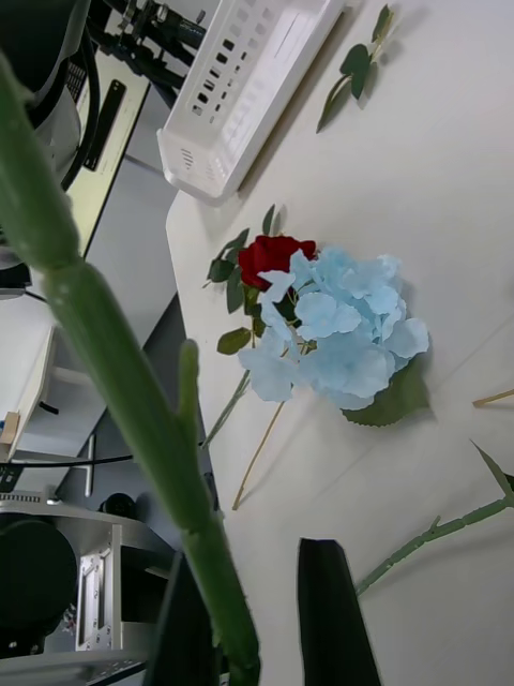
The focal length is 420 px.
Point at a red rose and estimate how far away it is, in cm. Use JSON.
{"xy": [262, 253], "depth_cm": 44.3}
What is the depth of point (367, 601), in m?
0.310
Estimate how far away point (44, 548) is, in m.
0.436
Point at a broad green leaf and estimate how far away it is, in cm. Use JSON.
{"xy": [407, 391], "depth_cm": 32.3}
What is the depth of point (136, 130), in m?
2.130
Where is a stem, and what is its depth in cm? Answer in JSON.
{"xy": [433, 532], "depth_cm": 27.8}
